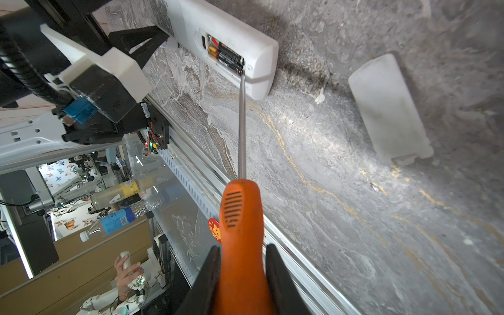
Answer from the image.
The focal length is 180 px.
Would tapping the battery cover near column 390, row 109 from the left move it closer to the middle of the image?
Answer: No
If the battery cover near column 390, row 109 were pushed directly toward the centre of the photo, which way would it move in the image, right or left?
Answer: Left
